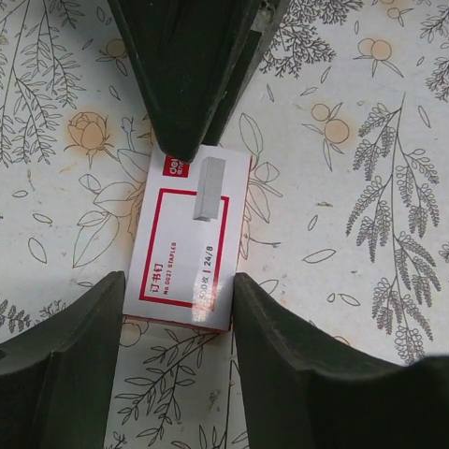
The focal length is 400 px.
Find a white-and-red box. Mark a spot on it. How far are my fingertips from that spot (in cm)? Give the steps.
Where the fingertips would meet: at (179, 279), depth ≈ 14.9 cm
White-and-red box: at (184, 259), depth ≈ 14.6 cm
Forward = object depth - fingertip depth = 14.6 - 14.9 = -0.3 cm
Right of the fingertips ≈ 0.2 cm
Down from the fingertips ≈ -0.8 cm
Total distance = sqrt(forward^2 + right^2 + down^2) = sqrt((-0.3)^2 + 0.2^2 + (-0.8)^2) = 0.9 cm
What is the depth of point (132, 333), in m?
0.15
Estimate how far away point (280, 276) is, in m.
0.15
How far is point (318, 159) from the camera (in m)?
0.17
